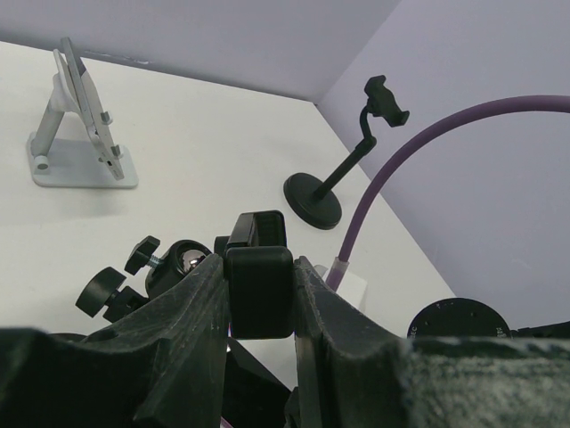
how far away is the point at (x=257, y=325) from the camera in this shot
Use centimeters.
13.4 cm
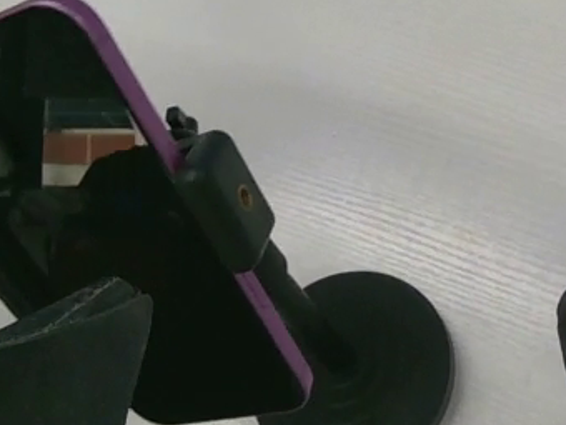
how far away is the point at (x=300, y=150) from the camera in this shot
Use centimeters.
45.4 cm
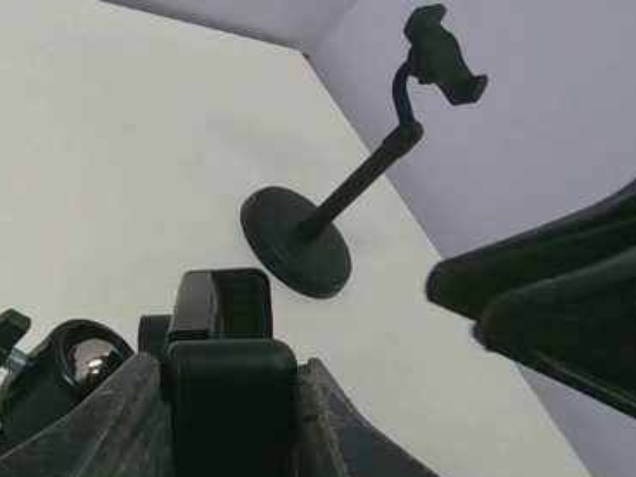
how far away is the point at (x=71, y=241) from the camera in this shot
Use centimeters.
48.0 cm
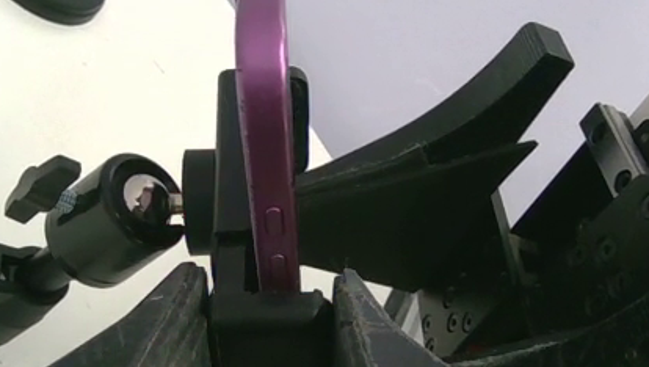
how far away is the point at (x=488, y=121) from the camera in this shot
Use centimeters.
19.9 cm
